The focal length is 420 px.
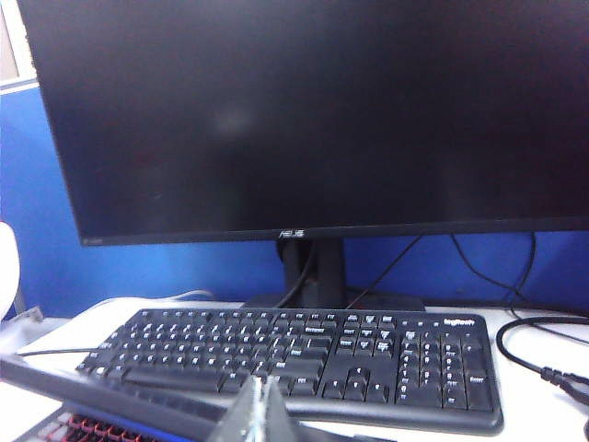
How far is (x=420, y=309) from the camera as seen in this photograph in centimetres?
53.3

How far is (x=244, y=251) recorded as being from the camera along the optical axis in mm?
642

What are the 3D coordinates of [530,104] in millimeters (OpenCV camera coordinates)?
(197, -98, 359)

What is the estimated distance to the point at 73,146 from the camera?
1.726 feet

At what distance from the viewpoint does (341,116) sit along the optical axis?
410mm

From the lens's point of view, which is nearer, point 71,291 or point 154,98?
point 154,98

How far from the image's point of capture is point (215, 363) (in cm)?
43.2

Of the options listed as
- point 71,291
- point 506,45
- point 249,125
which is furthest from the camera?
point 71,291

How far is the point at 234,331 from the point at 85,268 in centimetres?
40.5

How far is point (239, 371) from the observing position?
0.414 m

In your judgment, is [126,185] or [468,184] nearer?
[468,184]

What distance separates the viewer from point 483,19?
352 millimetres

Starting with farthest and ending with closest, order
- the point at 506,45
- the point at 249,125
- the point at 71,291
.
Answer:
the point at 71,291, the point at 249,125, the point at 506,45

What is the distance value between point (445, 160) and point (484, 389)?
0.202 m

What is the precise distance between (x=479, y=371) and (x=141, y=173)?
418mm

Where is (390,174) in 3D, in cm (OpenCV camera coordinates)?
(8.9, -4.4, 41.1)

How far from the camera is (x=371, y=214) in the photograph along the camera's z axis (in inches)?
16.86

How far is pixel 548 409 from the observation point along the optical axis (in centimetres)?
34.5

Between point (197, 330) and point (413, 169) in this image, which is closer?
point (413, 169)

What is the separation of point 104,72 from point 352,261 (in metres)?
0.392

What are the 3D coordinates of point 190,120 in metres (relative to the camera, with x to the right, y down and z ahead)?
(-0.121, -0.110, 0.462)

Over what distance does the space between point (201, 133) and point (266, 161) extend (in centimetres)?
8.1

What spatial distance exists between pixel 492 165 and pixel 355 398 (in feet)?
0.787
